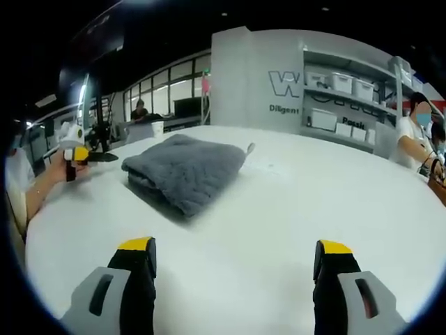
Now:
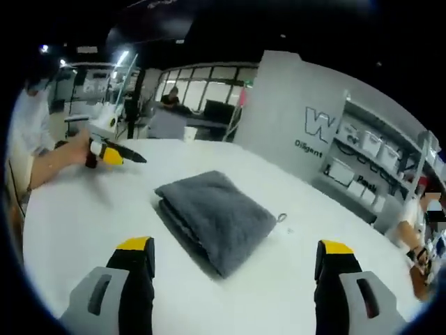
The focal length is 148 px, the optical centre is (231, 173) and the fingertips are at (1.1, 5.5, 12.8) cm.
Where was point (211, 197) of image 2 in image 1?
[173, 151]
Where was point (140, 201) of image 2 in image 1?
[115, 186]
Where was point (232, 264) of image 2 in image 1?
[199, 200]
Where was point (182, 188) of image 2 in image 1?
[144, 155]
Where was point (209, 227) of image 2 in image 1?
[169, 173]
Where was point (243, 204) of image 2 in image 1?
[206, 147]
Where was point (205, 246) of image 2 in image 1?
[165, 191]
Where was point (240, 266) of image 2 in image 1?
[211, 203]
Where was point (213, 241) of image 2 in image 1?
[174, 184]
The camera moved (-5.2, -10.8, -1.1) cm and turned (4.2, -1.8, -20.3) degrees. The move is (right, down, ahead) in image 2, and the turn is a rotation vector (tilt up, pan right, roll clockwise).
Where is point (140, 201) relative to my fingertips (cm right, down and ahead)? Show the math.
Match in image 1: (115, 186)
Lens distortion: too large to triangulate
Depth: about 27.8 cm
Right of the camera: about -20.2 cm
Down from the camera: about 6.1 cm
From the fingertips = (right, down, depth) - fingertips = (-20.2, 6.1, 27.8) - (1.1, 5.5, 12.8) = (-21.3, 0.6, 15.0) cm
Between the fingers? no
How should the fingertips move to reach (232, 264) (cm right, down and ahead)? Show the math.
Match in image 1: (199, 200)
Lens distortion: too large to triangulate
Depth: about 19.6 cm
Right of the camera: about 0.1 cm
Down from the camera: about 13.8 cm
From the fingertips = (right, down, depth) - fingertips = (0.1, 13.8, 19.6) - (1.1, 5.5, 12.8) = (-1.0, 8.3, 6.8) cm
Between the fingers? no
